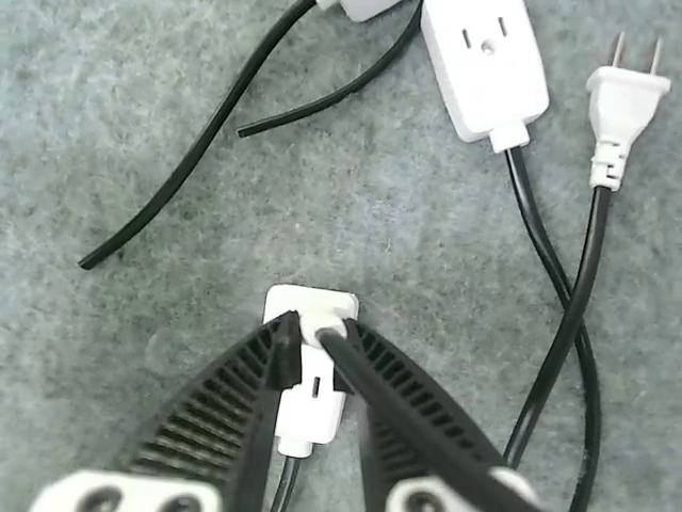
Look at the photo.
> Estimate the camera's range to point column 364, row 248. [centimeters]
18.1 cm
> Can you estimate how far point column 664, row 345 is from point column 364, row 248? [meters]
0.110 m
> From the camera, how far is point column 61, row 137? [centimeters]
18.3 cm
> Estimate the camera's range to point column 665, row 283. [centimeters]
17.1 cm
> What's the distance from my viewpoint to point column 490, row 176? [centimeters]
17.6 cm
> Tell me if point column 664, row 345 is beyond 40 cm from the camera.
no
